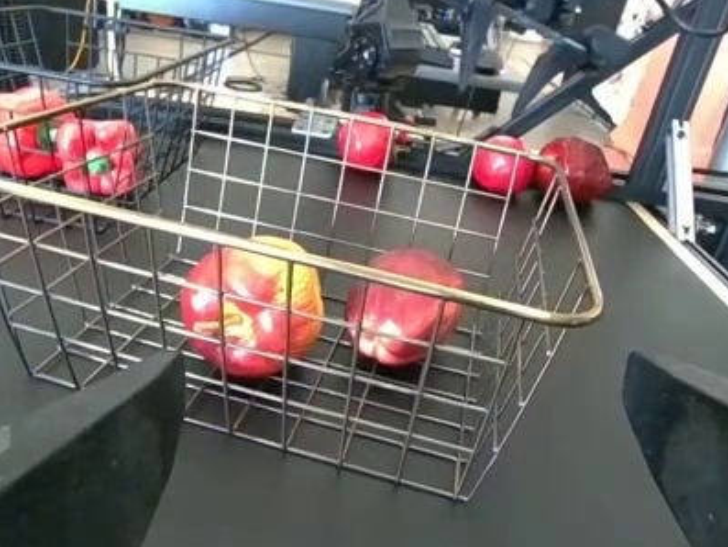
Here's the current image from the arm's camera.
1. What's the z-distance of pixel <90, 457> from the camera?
approx. 0.074 m
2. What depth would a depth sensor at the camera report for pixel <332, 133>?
approx. 0.751 m
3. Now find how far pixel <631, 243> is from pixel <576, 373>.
approx. 0.279 m
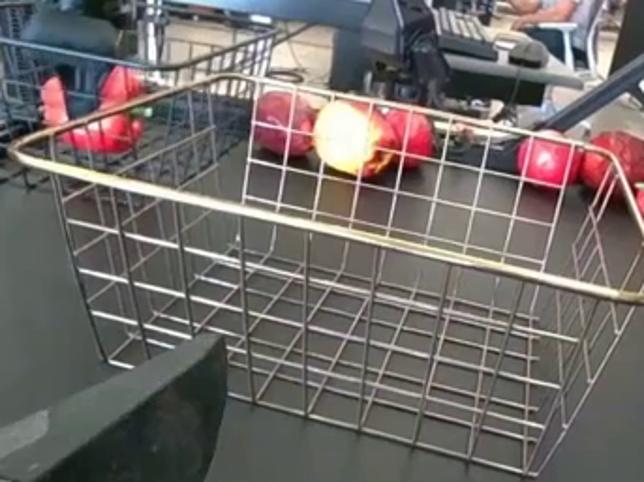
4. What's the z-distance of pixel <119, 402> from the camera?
approx. 0.080 m
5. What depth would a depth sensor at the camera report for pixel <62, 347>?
approx. 0.364 m
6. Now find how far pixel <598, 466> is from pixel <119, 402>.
approx. 0.298 m
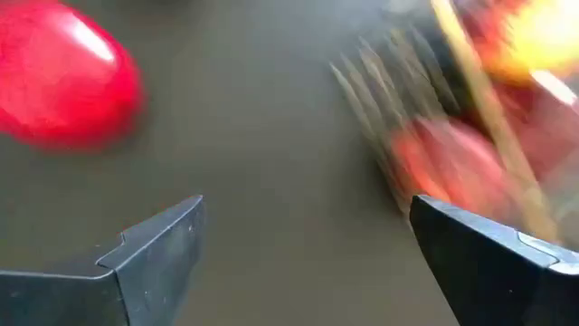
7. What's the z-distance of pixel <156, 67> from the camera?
approx. 0.192 m
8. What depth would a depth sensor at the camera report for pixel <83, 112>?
approx. 0.137 m
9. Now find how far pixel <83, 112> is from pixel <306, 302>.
approx. 0.183 m
